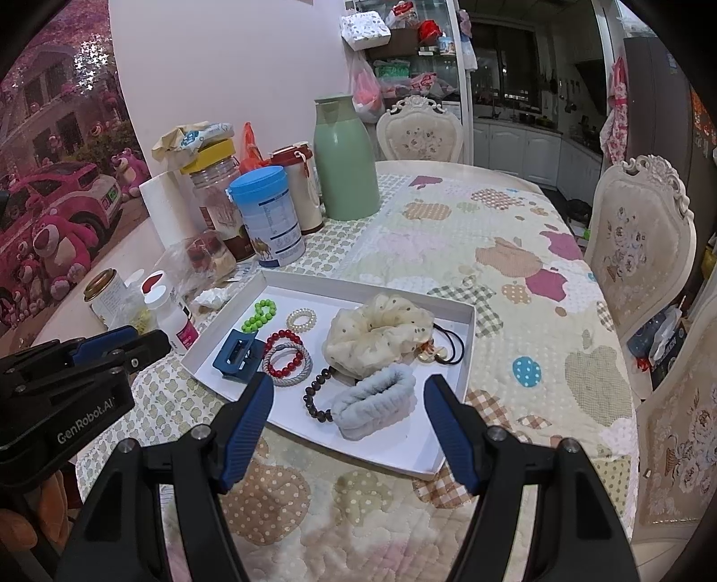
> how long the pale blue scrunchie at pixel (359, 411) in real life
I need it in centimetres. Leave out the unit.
8.2
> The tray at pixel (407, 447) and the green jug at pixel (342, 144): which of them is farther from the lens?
green jug
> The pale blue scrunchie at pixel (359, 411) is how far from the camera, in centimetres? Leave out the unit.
23.0
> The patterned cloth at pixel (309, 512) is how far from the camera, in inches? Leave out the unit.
7.9
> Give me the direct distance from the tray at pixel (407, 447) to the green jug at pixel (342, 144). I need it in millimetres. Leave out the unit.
526
